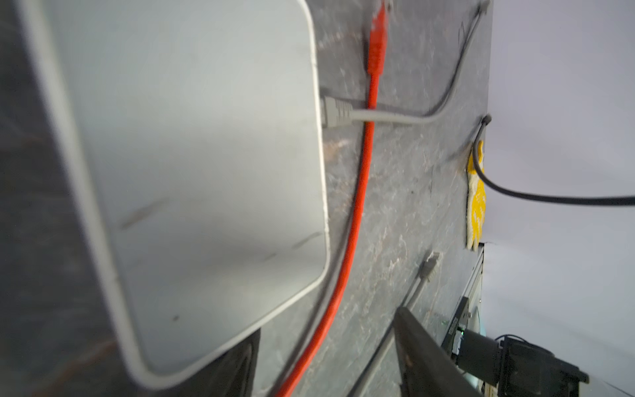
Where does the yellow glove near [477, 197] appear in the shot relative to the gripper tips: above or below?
above
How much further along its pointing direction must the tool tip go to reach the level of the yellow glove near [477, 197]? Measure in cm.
31.5 cm
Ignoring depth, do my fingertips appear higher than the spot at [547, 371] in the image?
yes
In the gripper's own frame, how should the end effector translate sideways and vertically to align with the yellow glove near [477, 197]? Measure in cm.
right by 30.2 cm; down by 10.7 cm
